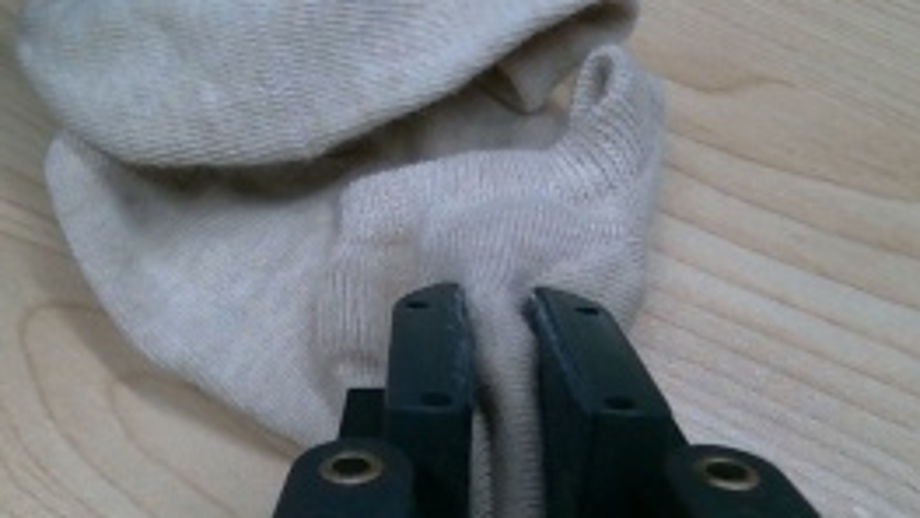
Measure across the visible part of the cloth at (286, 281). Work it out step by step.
Actual size ≈ 7.8 cm
Edges: (92, 281), (641, 281)
Size in pixels = 641 - 92 = 549 px
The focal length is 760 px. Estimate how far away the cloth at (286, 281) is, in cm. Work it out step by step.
Distance from the camera = focal length × actual size / size in pixels = 760 × 7.8 / 549 = 10.8 cm
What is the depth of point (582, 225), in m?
0.10
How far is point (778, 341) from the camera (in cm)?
12.4
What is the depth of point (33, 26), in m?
0.11
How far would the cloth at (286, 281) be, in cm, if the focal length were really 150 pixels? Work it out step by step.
Distance from the camera = focal length × actual size / size in pixels = 150 × 7.8 / 549 = 2.1 cm
